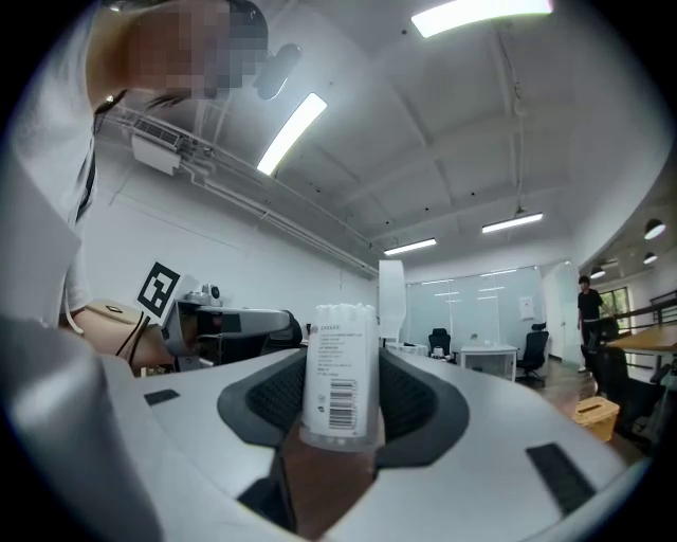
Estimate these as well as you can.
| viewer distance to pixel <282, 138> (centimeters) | 128.4 |
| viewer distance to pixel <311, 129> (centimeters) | 192.9 |
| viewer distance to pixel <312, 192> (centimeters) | 321.4 |
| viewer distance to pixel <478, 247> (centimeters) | 318.8 |
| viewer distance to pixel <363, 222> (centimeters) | 411.7 |
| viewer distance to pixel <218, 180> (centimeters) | 202.5 |
